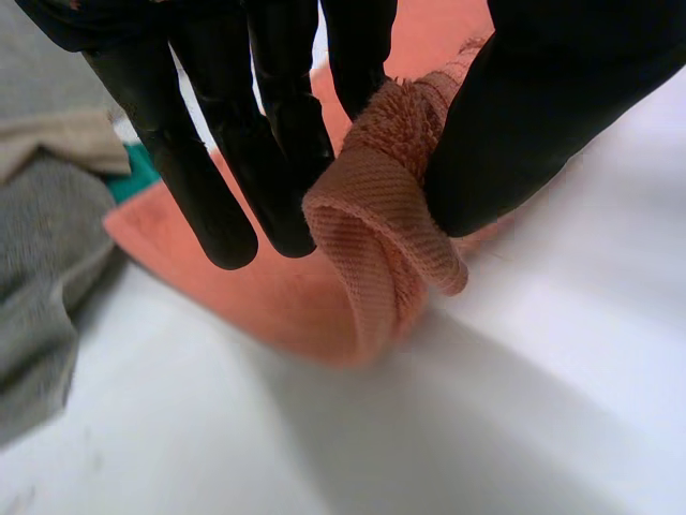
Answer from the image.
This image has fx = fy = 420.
Query: Report the depth value at the surface at <101, 256>. Answer in metres. Just the number.
Result: 0.288
Query: Report the depth value at the grey cloth seen at <42, 278>. Answer in metres. Just the number.
Result: 0.258
Query: Report the depth value at the surface at <145, 455>. Answer in metres. Just the number.
Result: 0.197
Query: Report the depth value at the surface at <50, 417>. Answer in metres. Just the number.
Result: 0.235
